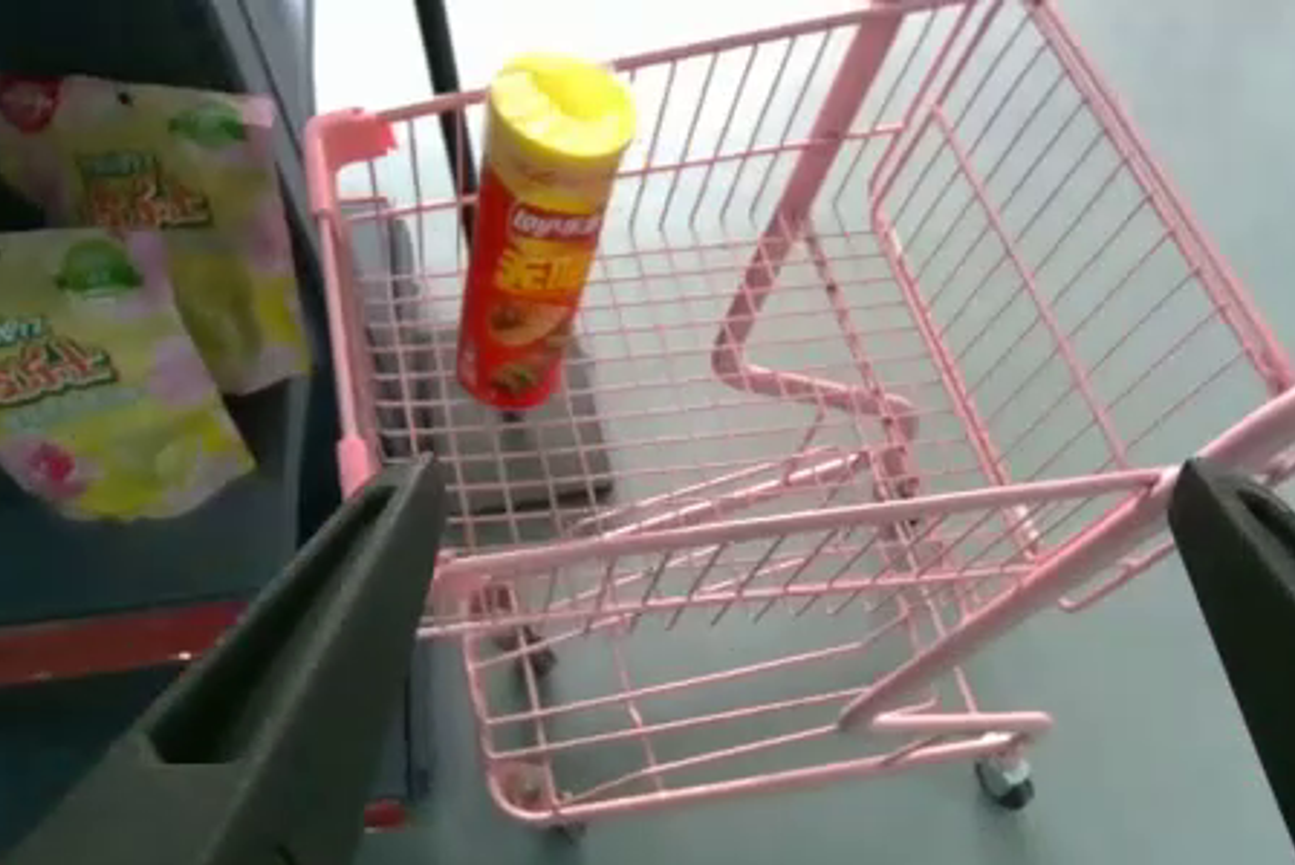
1. To wedge a folded napkin into the gap between the yellow lid located at (556, 96) and the yellow packet located at (18, 322), which side of the yellow packet located at (18, 322) should it go against, from the camera's view: right or left?
right
2. Splitting the picture with one vertical line so the yellow lid located at (556, 96) and the yellow packet located at (18, 322) land on different sides, which side gets the yellow packet located at (18, 322): left or right?
left
